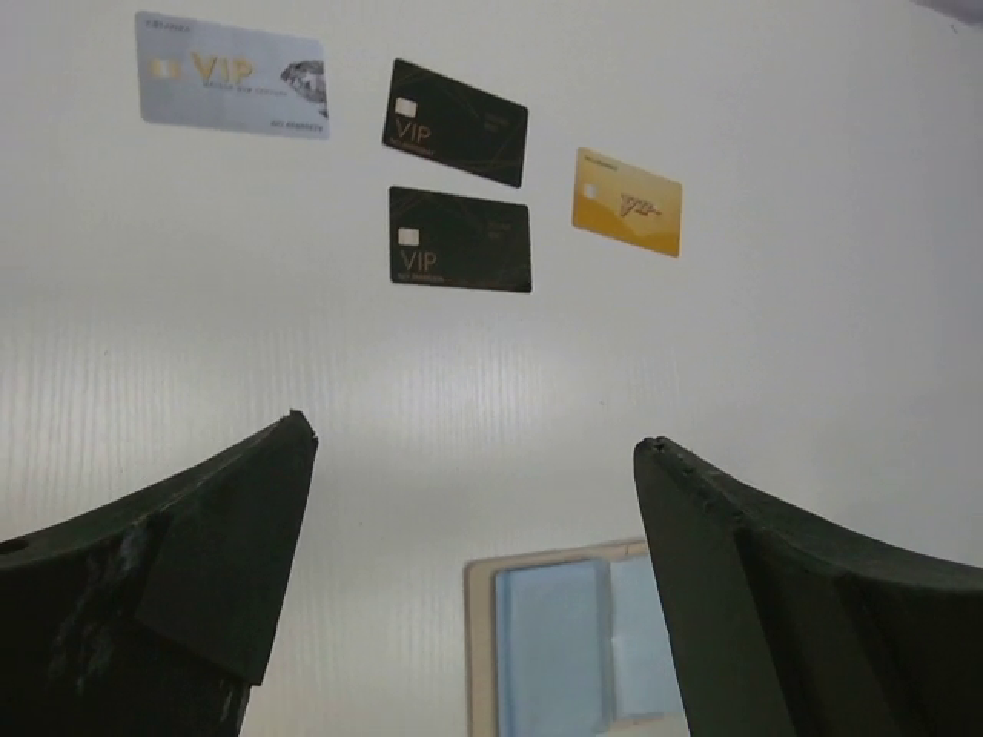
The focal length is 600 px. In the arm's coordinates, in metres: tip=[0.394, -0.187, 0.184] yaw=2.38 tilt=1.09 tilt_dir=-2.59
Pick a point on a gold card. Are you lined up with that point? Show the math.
Gold card: at (625, 203)
Going straight down, the gripper lands at: (335, 460)
Error right in the image ≈ 0.178 m
Error up in the image ≈ 0.167 m
Image right, in the arm's axes = (cos(yaw), sin(yaw)) = (cos(2.38), sin(2.38)) = (-0.724, 0.690)
Image up, in the arm's axes = (-sin(yaw), cos(yaw)) = (-0.690, -0.724)
Move = error right × image right + error up × image up = 0.178 × (-0.724, 0.690) + 0.167 × (-0.690, -0.724) = (-0.244, 0.002) m
Target = tip + move = (0.394, -0.187) + (-0.244, 0.002) = (0.150, -0.185) m
Length of the move = √((-0.244)² + 0.002²) = 0.244 m
Lined up (within 0.02 m)? 0.244 ≥ 0.02, so no
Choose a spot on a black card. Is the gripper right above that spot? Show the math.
Black card: at (446, 122)
Going straight down, the gripper lands at: (335, 460)
Error right in the image ≈ 0.053 m
Error up in the image ≈ 0.191 m
Image right, in the arm's axes = (cos(yaw), sin(yaw)) = (cos(2.38), sin(2.38)) = (-0.724, 0.690)
Image up, in the arm's axes = (-sin(yaw), cos(yaw)) = (-0.690, -0.724)
Move = error right × image right + error up × image up = 0.053 × (-0.724, 0.690) + 0.191 × (-0.690, -0.724) = (-0.170, -0.102) m
Target = tip + move = (0.394, -0.187) + (-0.170, -0.102) = (0.224, -0.289) m
Length of the move = √((-0.170)² + (-0.102)²) = 0.198 m
Lined up (within 0.02 m)? 0.198 ≥ 0.02, so no
